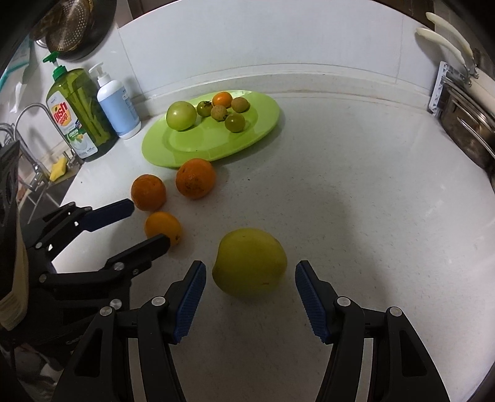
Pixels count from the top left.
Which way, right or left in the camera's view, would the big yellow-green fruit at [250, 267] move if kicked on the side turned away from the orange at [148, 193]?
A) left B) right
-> A
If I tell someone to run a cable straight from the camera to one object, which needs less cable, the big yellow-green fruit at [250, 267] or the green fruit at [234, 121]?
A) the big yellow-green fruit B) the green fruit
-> A
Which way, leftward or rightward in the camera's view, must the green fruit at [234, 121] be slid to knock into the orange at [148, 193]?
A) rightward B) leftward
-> B
